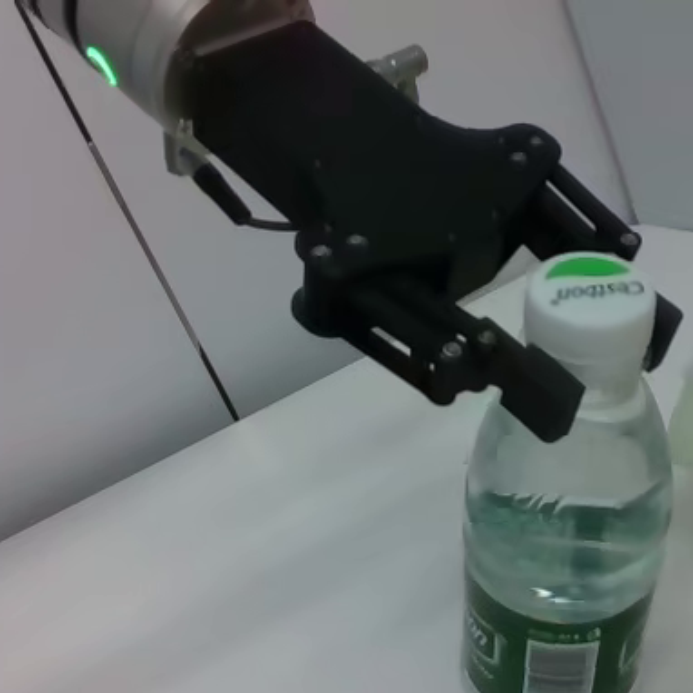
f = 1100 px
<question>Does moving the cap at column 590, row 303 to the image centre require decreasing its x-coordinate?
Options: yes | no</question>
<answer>yes</answer>
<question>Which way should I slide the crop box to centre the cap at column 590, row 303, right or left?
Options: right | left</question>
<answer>right</answer>
